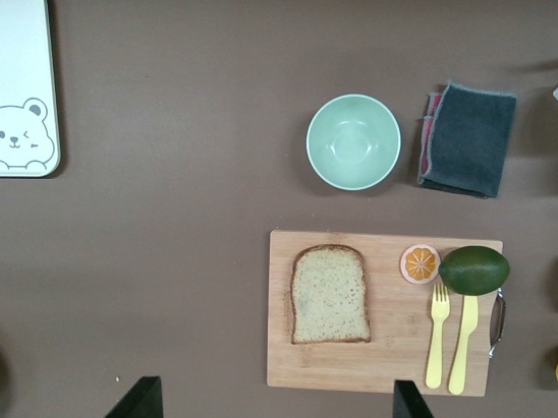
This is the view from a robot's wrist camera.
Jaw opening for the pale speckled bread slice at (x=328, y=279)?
Approx. 11.1 centimetres.
